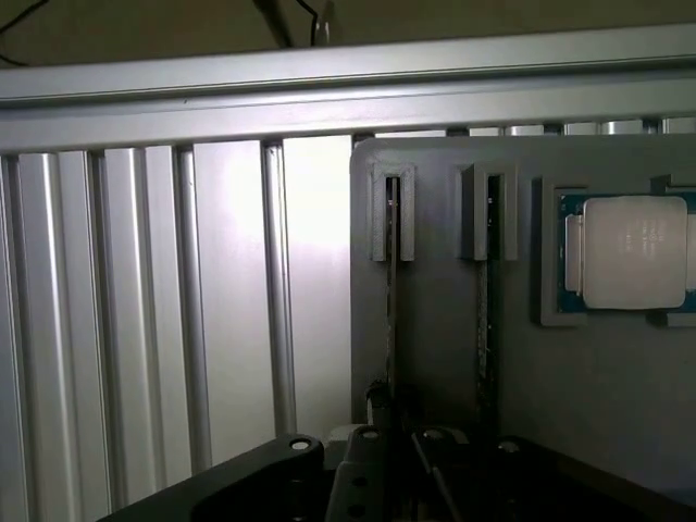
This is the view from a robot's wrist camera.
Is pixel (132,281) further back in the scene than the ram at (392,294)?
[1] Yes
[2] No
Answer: [1]
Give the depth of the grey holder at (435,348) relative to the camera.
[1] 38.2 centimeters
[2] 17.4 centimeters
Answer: [2]
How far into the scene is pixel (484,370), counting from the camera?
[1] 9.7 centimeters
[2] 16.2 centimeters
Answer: [2]
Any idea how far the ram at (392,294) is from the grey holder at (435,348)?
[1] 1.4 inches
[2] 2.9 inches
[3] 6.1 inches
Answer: [1]
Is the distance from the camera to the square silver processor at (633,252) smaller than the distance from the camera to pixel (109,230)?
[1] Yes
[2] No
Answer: [1]
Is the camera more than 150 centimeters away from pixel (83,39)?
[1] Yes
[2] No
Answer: [2]
